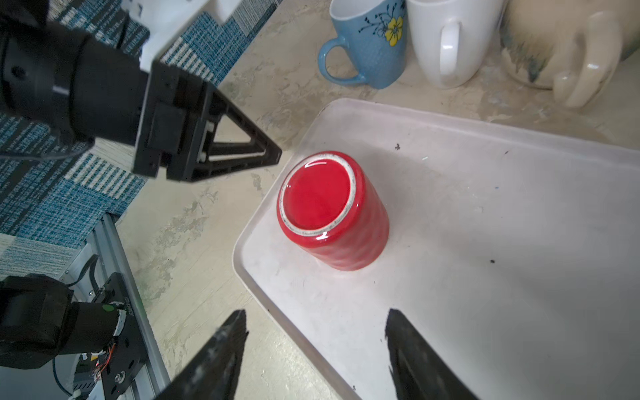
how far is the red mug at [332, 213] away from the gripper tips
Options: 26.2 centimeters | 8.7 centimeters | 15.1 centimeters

8.7 centimeters

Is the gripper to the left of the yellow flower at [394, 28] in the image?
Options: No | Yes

Yes

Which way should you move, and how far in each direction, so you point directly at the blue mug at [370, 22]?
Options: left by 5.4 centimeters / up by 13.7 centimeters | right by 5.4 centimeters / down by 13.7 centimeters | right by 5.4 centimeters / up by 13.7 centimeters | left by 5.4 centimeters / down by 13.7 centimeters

right by 5.4 centimeters / up by 13.7 centimeters

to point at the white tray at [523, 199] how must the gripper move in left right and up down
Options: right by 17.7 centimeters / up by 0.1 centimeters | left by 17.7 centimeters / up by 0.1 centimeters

right by 17.7 centimeters / up by 0.1 centimeters

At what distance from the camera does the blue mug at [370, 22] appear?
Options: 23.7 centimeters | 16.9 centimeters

23.7 centimeters

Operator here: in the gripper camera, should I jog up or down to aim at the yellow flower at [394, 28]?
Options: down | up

up

